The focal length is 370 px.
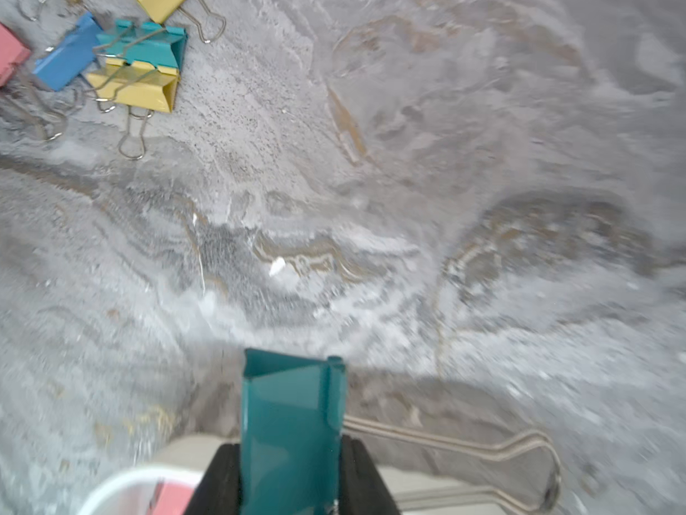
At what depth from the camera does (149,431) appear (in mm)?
232

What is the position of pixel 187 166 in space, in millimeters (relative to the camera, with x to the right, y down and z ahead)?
(-105, -57, 237)

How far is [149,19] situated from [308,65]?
0.116 m

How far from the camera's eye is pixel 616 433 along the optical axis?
0.803ft

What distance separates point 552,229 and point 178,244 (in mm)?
236

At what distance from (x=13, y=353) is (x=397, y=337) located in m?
0.259

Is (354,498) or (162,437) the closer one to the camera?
(354,498)

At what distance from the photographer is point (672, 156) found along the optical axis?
24.9 cm

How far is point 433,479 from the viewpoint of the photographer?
238 mm

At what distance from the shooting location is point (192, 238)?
9.30 inches

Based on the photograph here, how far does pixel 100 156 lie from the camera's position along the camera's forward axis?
235 mm

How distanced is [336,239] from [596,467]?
197 millimetres

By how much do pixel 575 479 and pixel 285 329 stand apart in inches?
7.47

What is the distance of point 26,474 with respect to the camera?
0.747ft

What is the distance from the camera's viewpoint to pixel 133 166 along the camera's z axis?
23.6cm

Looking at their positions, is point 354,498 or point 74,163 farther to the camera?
point 74,163

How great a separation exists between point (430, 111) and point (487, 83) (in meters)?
0.039

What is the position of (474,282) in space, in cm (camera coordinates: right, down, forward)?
(7.8, 1.4, 24.3)

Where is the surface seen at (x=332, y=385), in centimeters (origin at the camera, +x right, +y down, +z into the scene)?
(-0.3, 2.7, 8.6)

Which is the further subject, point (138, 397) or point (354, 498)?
point (138, 397)

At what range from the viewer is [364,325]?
0.240 meters
